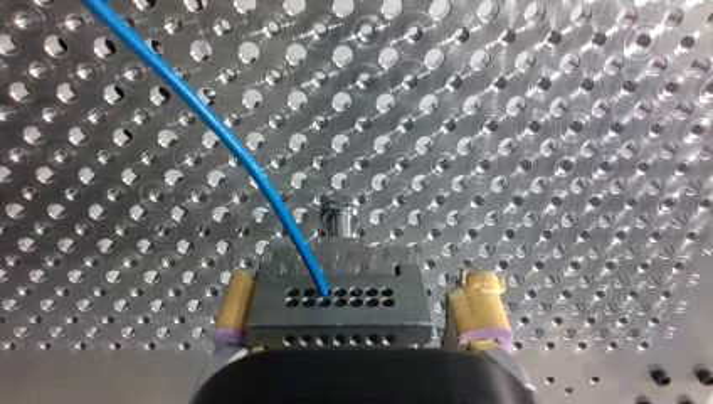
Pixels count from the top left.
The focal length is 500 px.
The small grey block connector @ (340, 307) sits 12.6 centimeters from the camera.
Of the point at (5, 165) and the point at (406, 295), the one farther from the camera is the point at (5, 165).
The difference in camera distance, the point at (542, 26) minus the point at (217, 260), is -5.5 centimeters.
